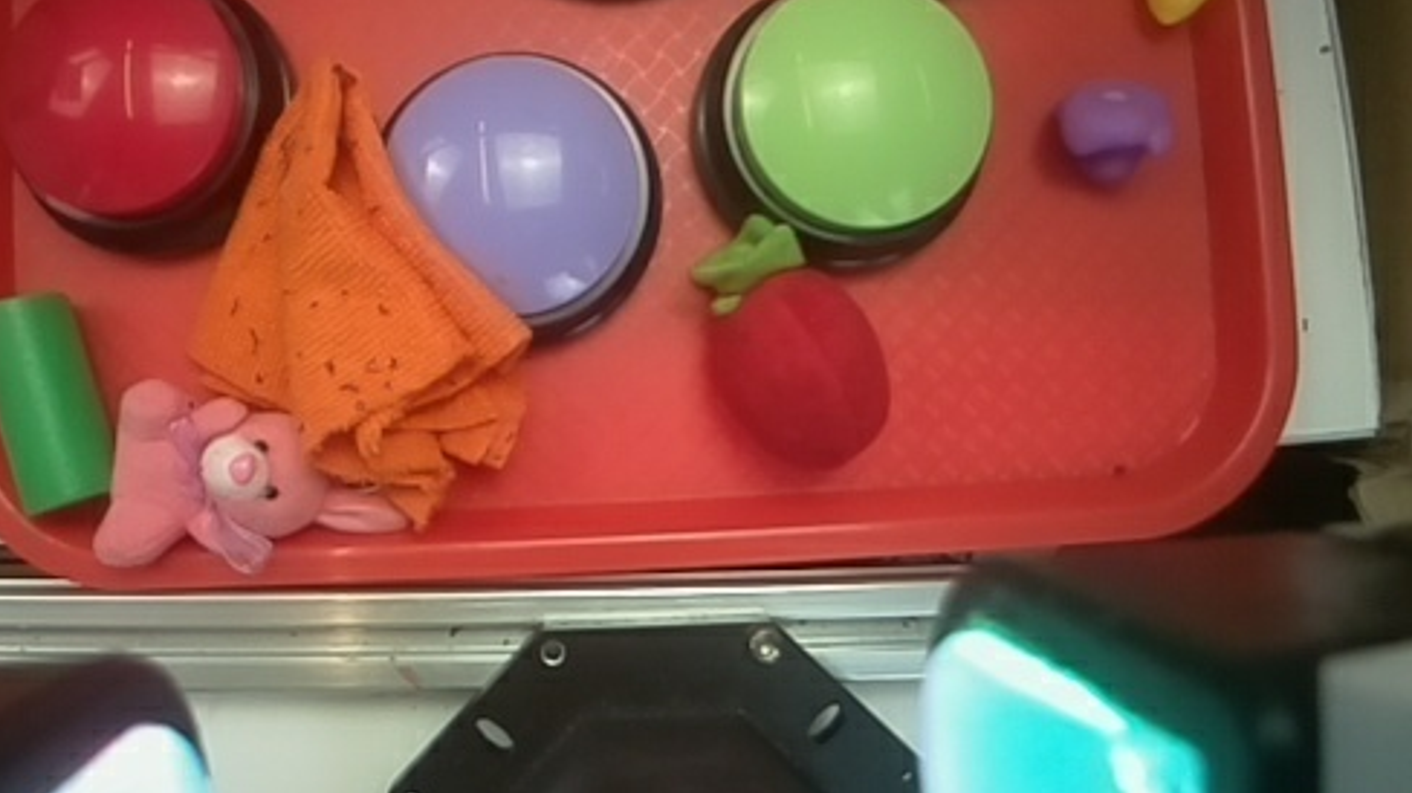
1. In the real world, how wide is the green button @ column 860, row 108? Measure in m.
0.076 meters
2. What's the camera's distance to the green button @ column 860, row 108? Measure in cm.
25.7 centimeters
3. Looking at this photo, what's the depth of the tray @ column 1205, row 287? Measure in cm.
29.3 centimeters
